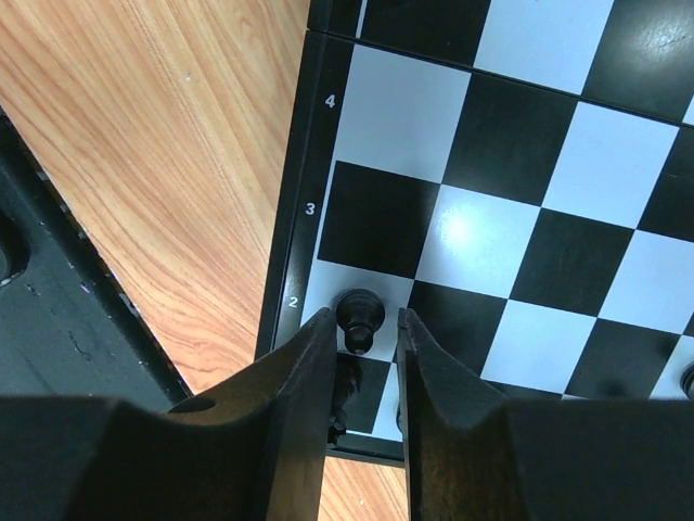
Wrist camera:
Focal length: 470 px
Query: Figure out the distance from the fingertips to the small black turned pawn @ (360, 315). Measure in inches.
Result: 0.1 inches.
